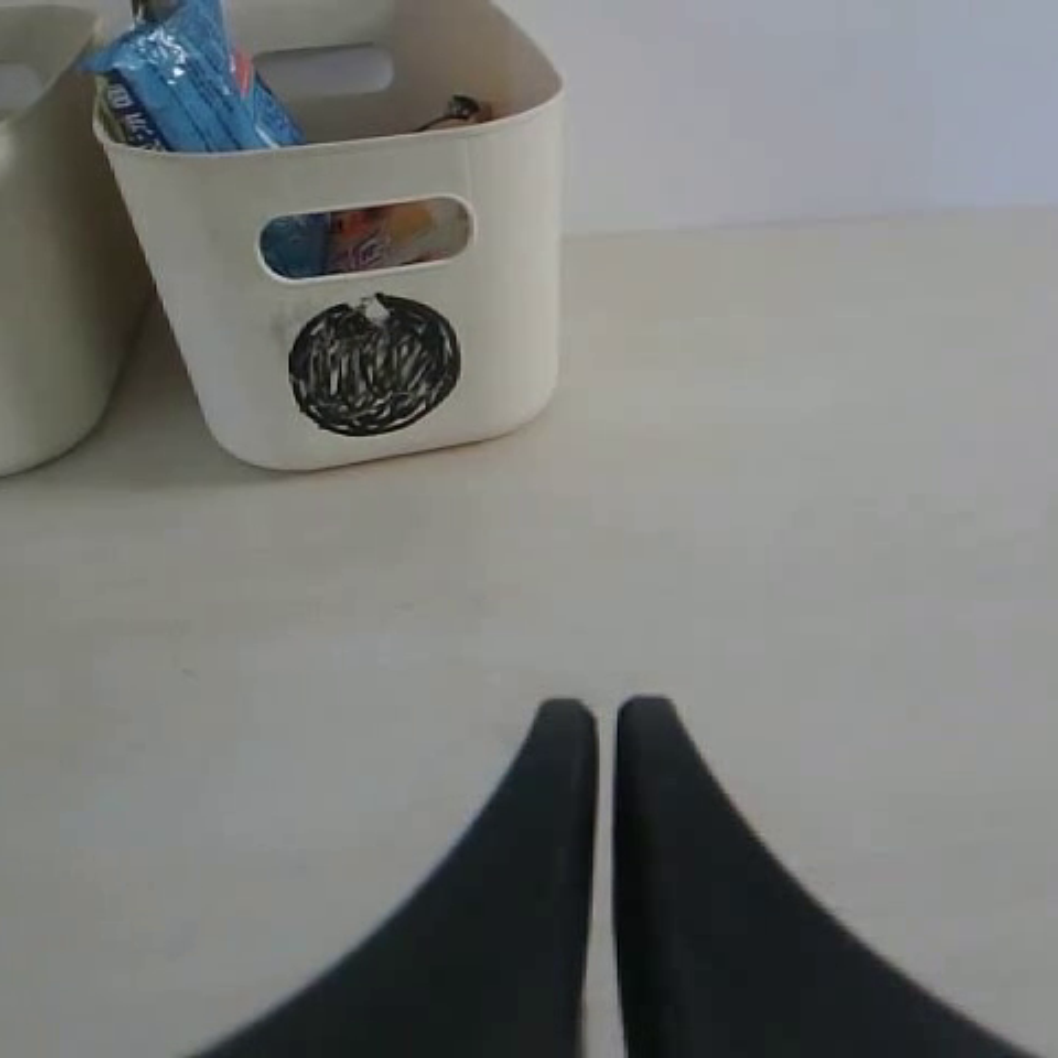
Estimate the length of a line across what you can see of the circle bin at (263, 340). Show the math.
True span ≈ 15.7 cm
Edges: (139, 234), (558, 234)
Apparent span = 558 - 139 = 419 px
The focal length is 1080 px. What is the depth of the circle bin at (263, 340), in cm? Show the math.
Depth = focal length · true span / apparent span = 1080 · 15.7 / 419 = 40.5 cm
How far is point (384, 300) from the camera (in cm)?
42.1
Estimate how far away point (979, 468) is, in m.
0.463
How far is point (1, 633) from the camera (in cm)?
39.3
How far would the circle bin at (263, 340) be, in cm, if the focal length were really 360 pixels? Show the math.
Depth = focal length · true span / apparent span = 360 · 15.7 / 419 = 13.5 cm
